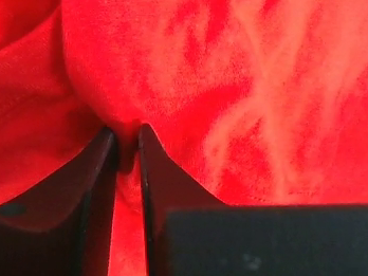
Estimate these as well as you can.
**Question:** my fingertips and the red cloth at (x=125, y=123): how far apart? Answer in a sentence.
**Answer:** The gap from the gripper tips to the red cloth at (x=125, y=123) is around 0.5 cm.

